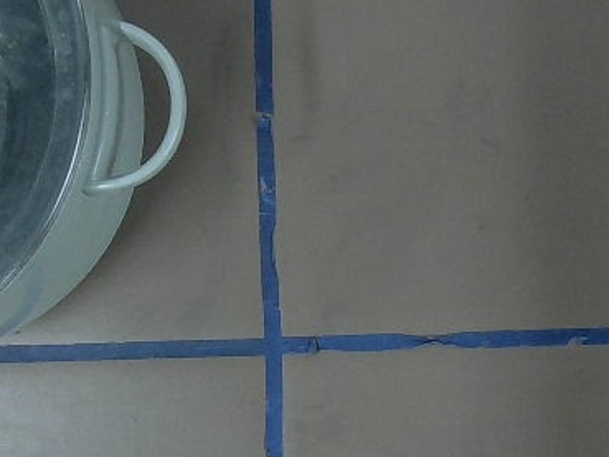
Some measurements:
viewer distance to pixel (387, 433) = 443 millimetres
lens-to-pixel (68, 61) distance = 315 millimetres
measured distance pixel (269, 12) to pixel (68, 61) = 165 millimetres
